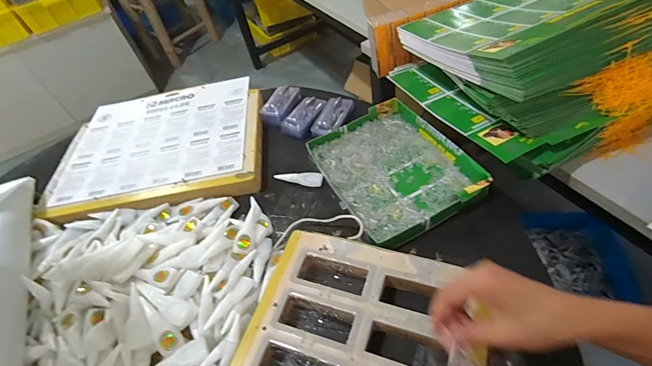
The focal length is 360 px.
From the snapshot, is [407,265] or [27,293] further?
[27,293]

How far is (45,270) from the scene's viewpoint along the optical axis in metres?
0.559

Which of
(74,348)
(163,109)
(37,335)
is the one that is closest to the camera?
(74,348)

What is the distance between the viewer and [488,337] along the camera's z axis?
1.039 ft

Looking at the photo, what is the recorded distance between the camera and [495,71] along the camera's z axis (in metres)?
0.505

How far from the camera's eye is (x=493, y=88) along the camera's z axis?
52.0 centimetres

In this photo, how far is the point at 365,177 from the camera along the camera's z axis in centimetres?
62.4

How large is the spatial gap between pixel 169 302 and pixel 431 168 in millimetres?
453

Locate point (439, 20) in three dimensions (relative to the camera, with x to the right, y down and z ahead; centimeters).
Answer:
(22.4, -32.4, 71.2)

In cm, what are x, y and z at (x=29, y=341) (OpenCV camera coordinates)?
(-40.9, 21.9, 49.5)

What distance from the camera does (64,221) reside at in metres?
0.633

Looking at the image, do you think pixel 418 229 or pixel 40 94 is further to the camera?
pixel 40 94

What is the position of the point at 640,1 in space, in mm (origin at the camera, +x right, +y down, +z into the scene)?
(435, -252, 496)

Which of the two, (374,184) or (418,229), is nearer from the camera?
(418,229)

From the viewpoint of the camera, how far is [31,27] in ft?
6.161

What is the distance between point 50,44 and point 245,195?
6.764 feet

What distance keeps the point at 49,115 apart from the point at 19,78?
0.247m

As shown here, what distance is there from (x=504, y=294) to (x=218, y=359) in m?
0.341

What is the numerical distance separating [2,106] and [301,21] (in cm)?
182.7

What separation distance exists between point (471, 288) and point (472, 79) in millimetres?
364

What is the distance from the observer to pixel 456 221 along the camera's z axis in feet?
1.771

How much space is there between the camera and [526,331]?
11.81 inches

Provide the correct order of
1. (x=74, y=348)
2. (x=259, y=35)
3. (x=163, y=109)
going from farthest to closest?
(x=259, y=35) > (x=163, y=109) > (x=74, y=348)
